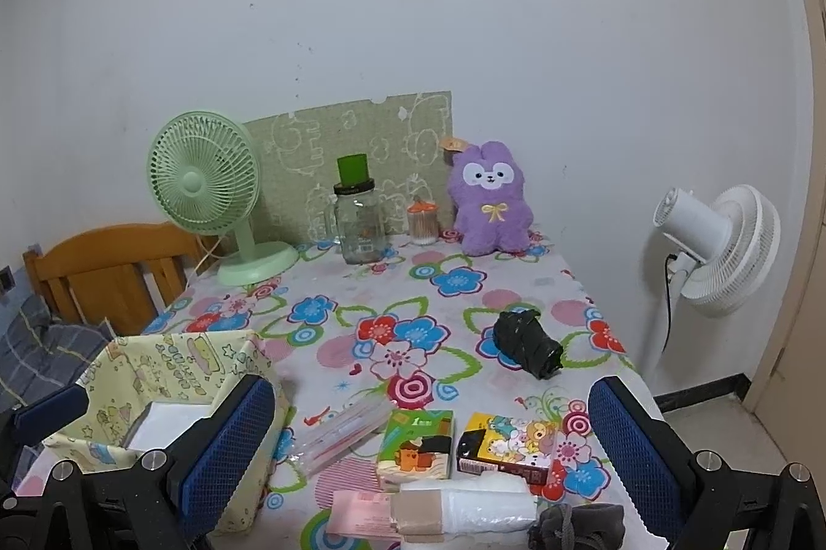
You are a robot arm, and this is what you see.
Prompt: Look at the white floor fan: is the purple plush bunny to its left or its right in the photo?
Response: left

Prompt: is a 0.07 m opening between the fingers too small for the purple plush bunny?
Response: yep

